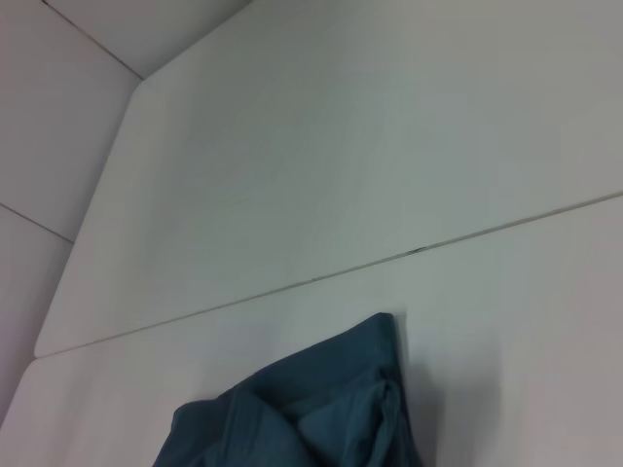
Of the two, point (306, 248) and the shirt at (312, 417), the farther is point (306, 248).
